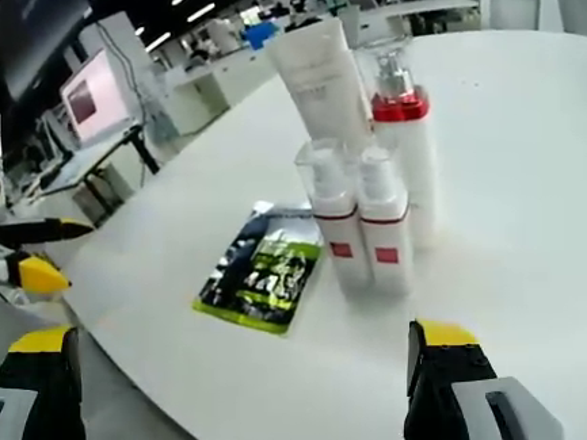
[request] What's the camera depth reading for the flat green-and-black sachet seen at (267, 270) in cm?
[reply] Around 28 cm.
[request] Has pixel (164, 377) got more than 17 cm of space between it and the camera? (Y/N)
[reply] Y.
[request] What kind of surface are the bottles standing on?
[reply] They are standing on a smooth white tabletop.
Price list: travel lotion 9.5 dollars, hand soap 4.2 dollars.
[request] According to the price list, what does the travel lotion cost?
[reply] 9.5 dollars
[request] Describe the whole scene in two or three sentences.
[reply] A group of white bottles and a tube, some with red details, stands on a white table beside a flat green-and-black packet. Black gripper parts with yellow tips show at the edges of the view. Behind the table is a room with a screen, desks and ceiling lights.
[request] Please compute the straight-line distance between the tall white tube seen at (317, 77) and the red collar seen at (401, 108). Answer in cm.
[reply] Around 6 cm.
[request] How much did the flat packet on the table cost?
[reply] Can't tell from the photo.
